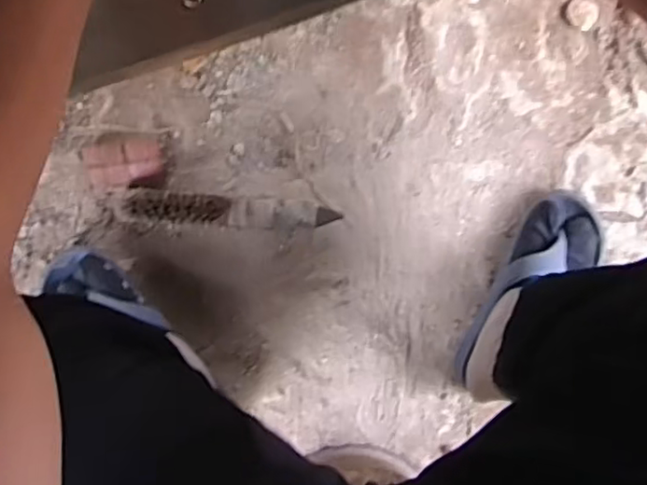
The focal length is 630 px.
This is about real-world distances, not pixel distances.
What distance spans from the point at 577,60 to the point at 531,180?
150mm

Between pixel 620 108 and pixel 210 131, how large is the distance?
1.577 ft

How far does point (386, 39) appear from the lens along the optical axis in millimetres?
683

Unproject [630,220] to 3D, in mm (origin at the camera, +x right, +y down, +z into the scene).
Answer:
(365, -26, 743)

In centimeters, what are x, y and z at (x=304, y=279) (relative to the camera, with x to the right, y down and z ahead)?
(-2.1, 4.2, 70.8)

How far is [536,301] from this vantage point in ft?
1.90

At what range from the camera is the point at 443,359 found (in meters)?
0.74

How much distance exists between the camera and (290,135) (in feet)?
2.29

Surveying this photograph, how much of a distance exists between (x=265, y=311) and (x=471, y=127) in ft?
1.03

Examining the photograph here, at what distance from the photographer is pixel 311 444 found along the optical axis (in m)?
0.72

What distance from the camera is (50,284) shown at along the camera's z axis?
0.64m

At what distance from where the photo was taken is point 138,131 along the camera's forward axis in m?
0.66

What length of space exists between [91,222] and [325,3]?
0.36m

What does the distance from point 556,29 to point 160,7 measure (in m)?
0.49

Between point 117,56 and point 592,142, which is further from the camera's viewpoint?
point 592,142

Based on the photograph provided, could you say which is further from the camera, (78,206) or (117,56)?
(78,206)

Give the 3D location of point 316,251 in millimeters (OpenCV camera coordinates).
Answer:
(-7, 10, 705)

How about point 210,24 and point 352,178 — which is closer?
point 210,24

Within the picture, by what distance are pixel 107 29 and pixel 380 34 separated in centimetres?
32.9

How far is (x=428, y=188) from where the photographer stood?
72.4 centimetres

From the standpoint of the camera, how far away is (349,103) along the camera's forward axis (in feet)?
2.29
